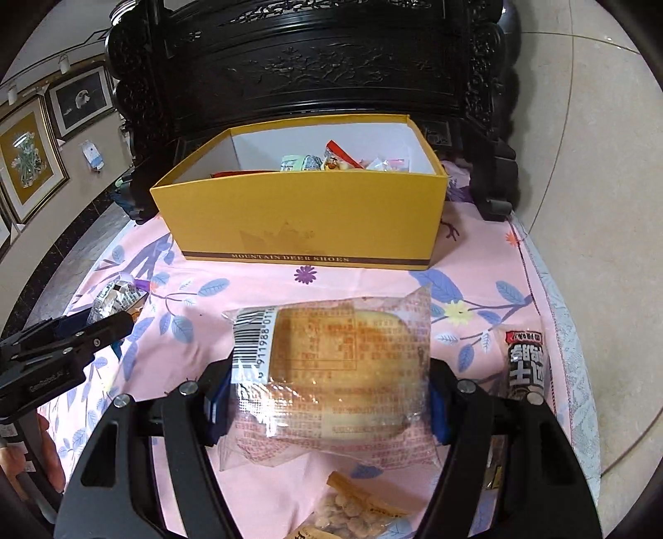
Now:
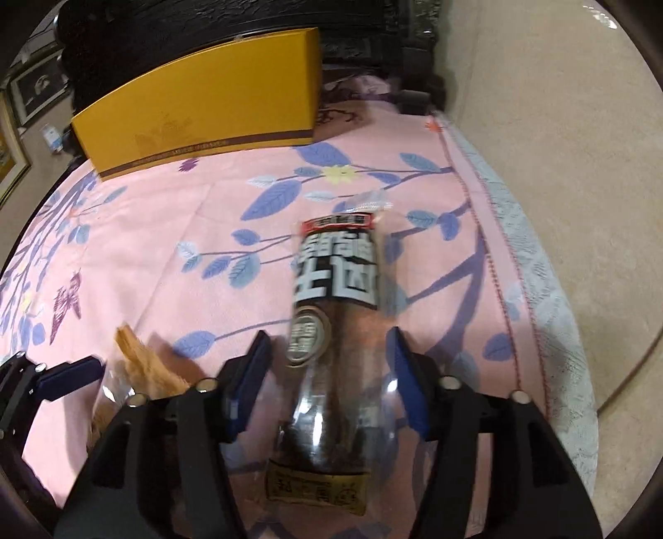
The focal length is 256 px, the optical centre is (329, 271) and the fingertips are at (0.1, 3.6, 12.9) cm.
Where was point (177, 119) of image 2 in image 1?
[297, 230]
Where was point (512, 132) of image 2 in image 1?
[580, 263]
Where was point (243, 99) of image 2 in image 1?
[374, 228]
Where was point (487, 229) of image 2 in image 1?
[553, 357]
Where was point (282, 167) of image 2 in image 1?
[410, 301]
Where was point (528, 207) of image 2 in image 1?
[581, 330]
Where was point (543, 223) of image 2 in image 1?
[589, 346]
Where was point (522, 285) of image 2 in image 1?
[569, 400]
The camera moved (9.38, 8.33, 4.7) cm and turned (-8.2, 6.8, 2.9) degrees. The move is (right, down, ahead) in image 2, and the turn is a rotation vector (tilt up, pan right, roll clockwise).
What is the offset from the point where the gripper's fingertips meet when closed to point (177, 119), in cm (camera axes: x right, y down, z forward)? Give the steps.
Same point in image 1: (297, 230)
Lens distortion: too large to triangulate
Depth by eye ≈ 19.6 cm
Right of the camera ≈ -15.8 cm
Down from the camera ≈ -15.8 cm
Offset = (right, down, depth) - fingertips = (-15.8, -15.8, 19.6) - (0.1, 3.6, 12.9) = (-15.9, -19.4, 6.7) cm
Would closing now pinch that exact spot? no
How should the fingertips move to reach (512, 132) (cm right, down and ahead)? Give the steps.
Same point in image 1: (580, 263)
Lens distortion: too large to triangulate
Depth by eye ≈ 17.2 cm
Right of the camera ≈ 17.8 cm
Down from the camera ≈ -13.5 cm
Offset = (right, down, depth) - fingertips = (17.8, -13.5, 17.2) - (0.1, 3.6, 12.9) = (17.7, -17.1, 4.3) cm
Would closing now pinch that exact spot? no
